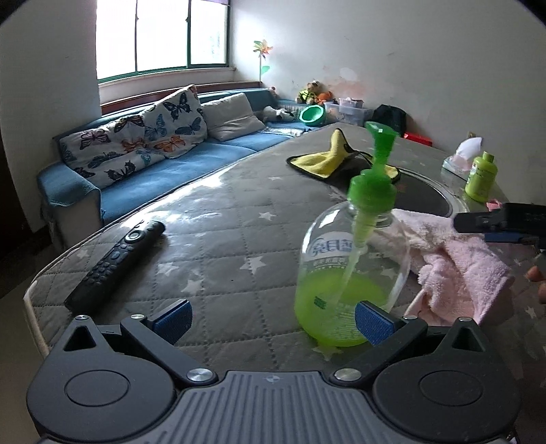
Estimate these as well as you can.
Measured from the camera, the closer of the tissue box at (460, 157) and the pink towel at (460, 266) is the pink towel.
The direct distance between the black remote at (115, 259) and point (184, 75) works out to 274.4 centimetres.
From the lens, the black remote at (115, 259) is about 23.8 centimetres away.
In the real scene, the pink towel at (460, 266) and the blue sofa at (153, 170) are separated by 145.1 centimetres, point to point.
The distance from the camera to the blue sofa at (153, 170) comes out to 128.2 centimetres.
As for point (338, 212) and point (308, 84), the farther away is point (308, 84).
